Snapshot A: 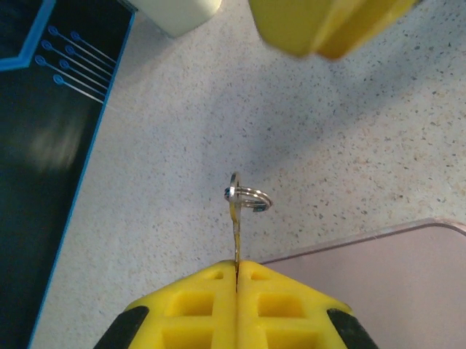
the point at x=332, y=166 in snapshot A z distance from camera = 9.6 inches
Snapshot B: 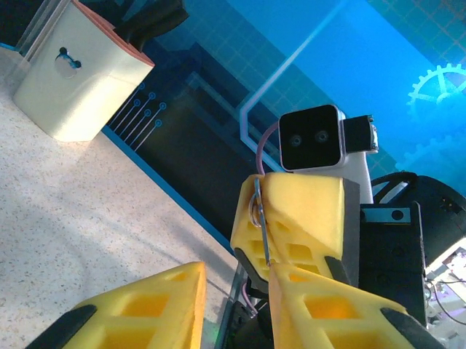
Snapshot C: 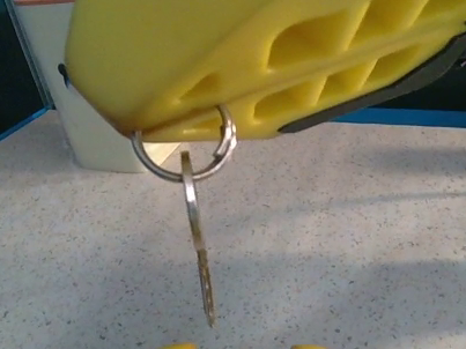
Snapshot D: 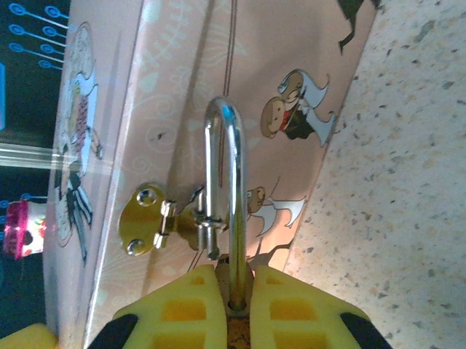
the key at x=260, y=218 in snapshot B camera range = 4.2 inches
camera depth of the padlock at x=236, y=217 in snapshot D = 2.7 inches
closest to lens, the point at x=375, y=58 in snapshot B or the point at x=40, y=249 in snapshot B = The point at x=40, y=249 in snapshot B
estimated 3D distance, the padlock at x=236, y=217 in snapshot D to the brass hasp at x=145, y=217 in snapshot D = 1.0 inches
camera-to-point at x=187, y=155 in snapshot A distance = 14.5 inches
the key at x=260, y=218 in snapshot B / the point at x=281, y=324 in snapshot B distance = 1.6 inches
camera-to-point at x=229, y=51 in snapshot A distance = 15.3 inches
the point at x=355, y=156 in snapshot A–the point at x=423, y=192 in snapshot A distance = 2.2 inches
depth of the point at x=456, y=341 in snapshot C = 11.5 inches
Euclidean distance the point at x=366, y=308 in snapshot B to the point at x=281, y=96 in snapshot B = 24.7 inches
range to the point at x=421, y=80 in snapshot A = 8.7 inches
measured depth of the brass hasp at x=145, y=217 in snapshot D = 3.0 inches
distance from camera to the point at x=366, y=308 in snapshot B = 2.5 inches
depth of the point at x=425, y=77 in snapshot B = 23.6 inches
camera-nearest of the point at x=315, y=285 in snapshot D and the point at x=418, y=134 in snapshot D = The point at x=418, y=134 in snapshot D
